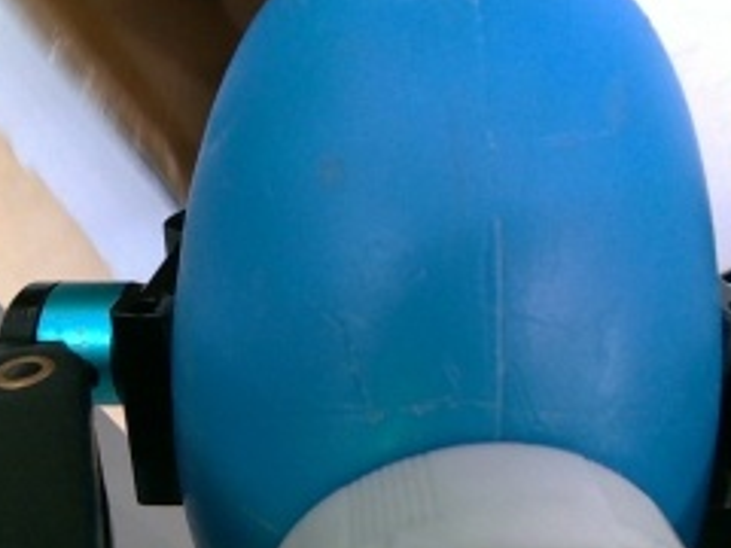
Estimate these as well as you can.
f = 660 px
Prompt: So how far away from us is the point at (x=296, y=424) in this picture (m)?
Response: 0.068m

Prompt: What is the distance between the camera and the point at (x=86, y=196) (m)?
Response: 0.329m

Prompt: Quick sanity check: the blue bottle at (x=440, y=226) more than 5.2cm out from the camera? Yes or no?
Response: yes

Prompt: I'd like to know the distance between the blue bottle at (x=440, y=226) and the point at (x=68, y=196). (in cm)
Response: 30.7cm

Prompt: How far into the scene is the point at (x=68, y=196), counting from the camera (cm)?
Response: 32.9cm

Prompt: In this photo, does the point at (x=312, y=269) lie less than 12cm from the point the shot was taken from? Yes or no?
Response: yes

